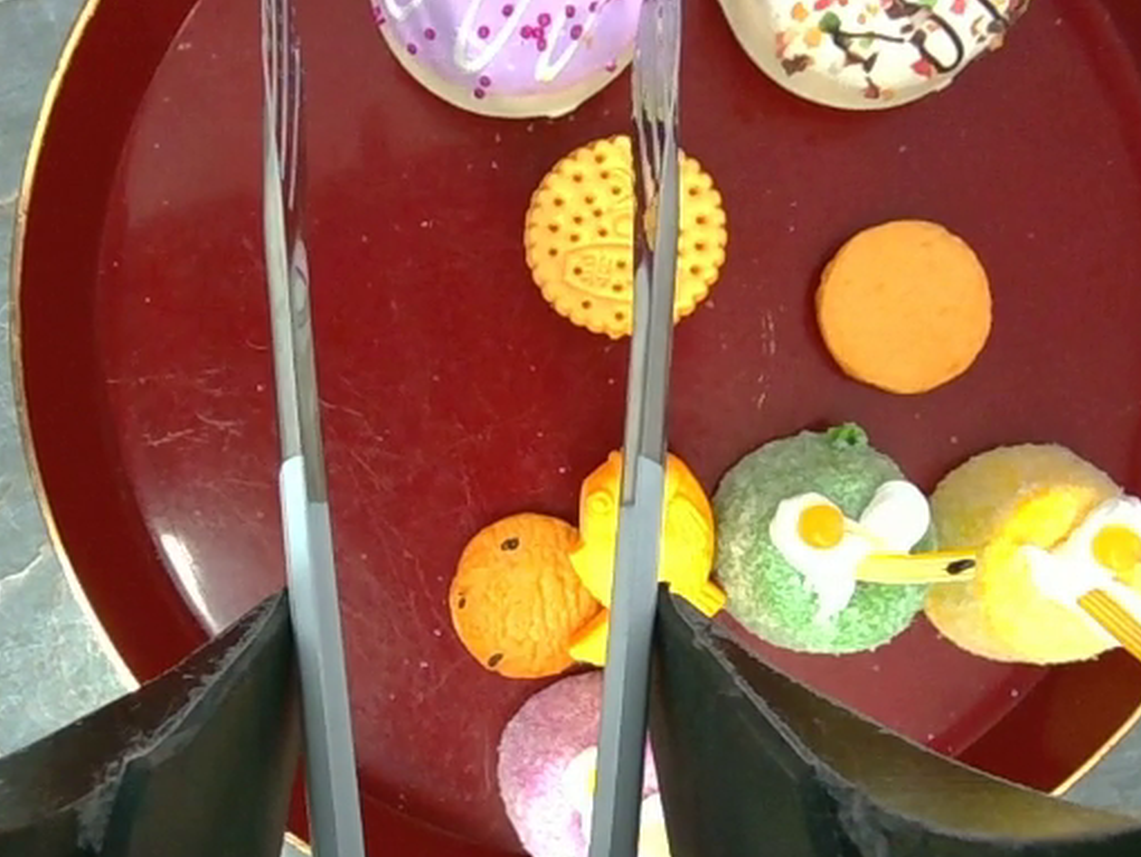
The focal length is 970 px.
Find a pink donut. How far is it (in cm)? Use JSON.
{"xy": [513, 32], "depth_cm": 21.4}
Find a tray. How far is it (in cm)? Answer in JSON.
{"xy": [1099, 155], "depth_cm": 23.8}
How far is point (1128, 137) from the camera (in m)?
0.236
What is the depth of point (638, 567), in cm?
14.0
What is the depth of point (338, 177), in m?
0.244
